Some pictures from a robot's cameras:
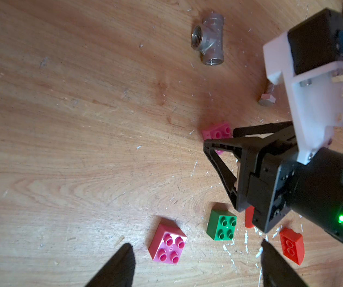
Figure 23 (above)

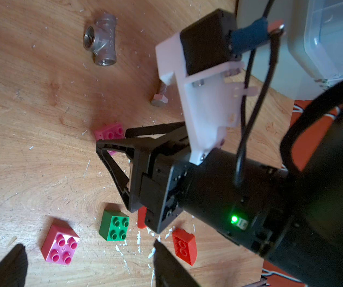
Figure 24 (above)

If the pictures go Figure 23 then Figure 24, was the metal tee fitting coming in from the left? no
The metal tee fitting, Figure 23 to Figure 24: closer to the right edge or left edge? left edge
